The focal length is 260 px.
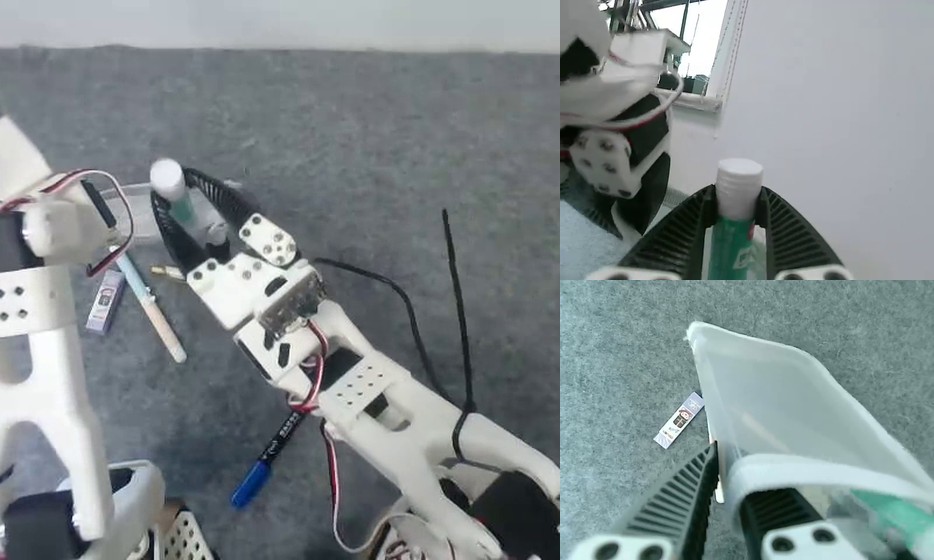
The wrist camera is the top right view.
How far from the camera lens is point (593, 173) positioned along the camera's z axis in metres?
0.112

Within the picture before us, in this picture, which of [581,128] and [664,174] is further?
[664,174]

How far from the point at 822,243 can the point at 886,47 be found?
1.324 feet

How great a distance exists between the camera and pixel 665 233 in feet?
0.297

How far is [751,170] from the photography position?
122mm

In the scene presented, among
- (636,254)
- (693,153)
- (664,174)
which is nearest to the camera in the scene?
(636,254)

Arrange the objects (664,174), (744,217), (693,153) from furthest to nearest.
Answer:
1. (693,153)
2. (664,174)
3. (744,217)

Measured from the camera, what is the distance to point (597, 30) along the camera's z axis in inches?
4.25

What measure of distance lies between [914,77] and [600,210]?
411mm

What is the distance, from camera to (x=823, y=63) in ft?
1.514

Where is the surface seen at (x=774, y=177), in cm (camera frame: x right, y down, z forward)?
(4.1, 7.1, 50.4)

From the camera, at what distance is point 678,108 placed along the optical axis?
2.303 ft

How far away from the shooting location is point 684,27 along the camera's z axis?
96.4 centimetres

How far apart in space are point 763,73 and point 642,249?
493 millimetres

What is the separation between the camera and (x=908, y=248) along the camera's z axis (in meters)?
0.367

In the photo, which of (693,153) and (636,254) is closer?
(636,254)

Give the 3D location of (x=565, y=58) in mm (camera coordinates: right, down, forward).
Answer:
(-70, -31, 98)

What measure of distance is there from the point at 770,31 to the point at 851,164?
0.313 metres

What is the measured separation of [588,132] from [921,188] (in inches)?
15.65

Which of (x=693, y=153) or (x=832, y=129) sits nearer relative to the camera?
(x=832, y=129)

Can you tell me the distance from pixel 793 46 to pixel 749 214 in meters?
0.441

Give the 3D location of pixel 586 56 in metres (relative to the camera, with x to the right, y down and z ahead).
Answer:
(-0.067, -0.034, 0.107)

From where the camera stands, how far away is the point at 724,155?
58.8cm
